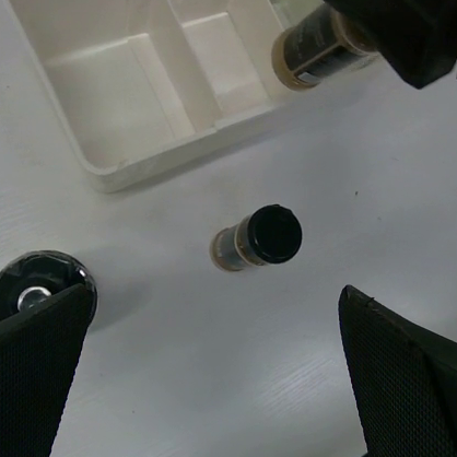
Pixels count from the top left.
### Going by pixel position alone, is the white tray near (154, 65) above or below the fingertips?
above

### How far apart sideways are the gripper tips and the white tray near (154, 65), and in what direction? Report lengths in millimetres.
left 64 millimetres

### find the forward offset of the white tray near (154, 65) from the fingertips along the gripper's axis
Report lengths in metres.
0.293 metres

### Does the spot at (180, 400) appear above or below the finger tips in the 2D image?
below

